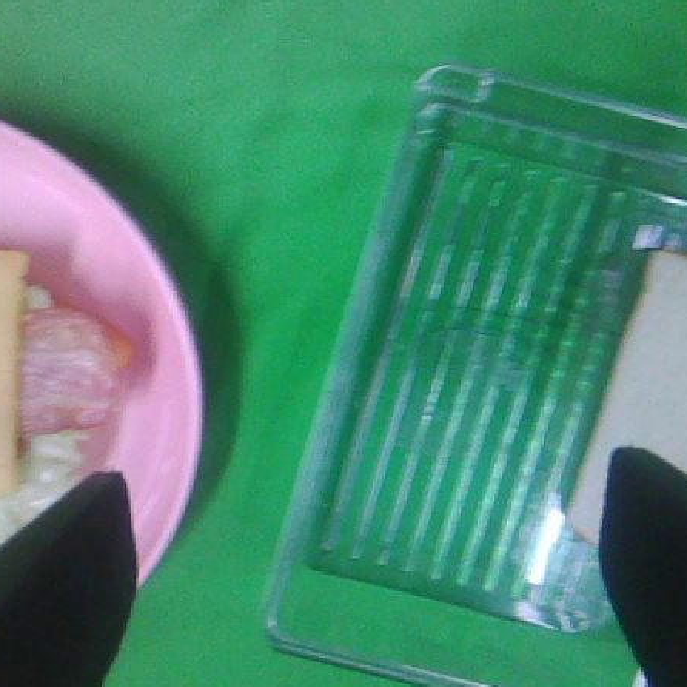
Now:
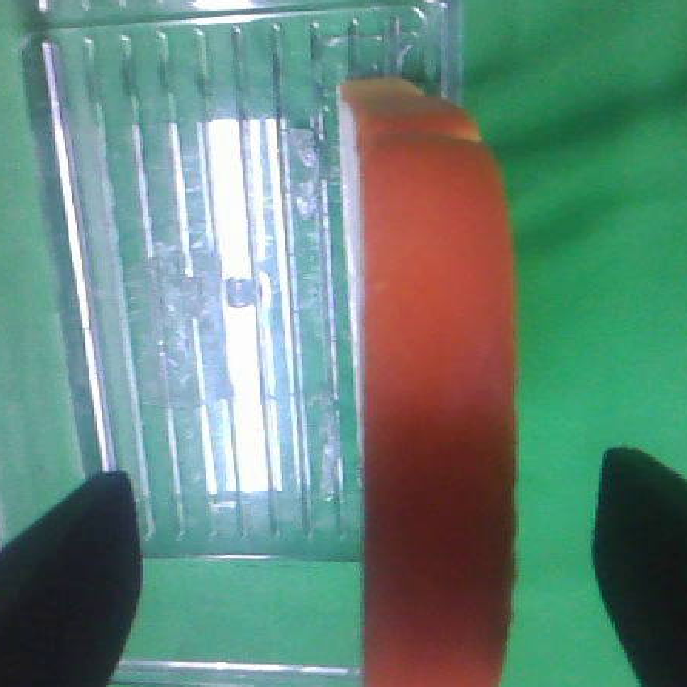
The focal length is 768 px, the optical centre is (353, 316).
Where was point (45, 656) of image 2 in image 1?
on the gripper
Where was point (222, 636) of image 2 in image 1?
[376, 666]
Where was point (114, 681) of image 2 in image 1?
out of view
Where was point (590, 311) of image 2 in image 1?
out of view
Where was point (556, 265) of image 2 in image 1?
out of view
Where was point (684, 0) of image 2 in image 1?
out of view
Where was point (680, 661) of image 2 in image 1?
on the gripper
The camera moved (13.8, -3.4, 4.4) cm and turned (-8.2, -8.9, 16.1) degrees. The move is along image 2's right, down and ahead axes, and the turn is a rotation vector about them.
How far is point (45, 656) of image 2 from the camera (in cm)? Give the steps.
Match in image 1: it moves with the camera, so can't triangulate
Estimated depth ≈ 8.8 cm
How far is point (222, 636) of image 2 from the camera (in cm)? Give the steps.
Match in image 1: (376, 666)
Lens distortion: small
Without the rotation = (376, 666) rotated by (8.2, 8.9, -16.1) degrees = (571, 513)
Shift in x = 571 − 222 = 349 px
Pixels from centre = 571 − 353 = 218 px
Depth = (focal length × move right − pixels from centre × move ahead) ÷ shift = (768 × 13.8 − 218 × 4.4) ÷ 349 = (10598.4 − 959.2) ÷ 349 = 9639.2 ÷ 349 = 27.6 cm
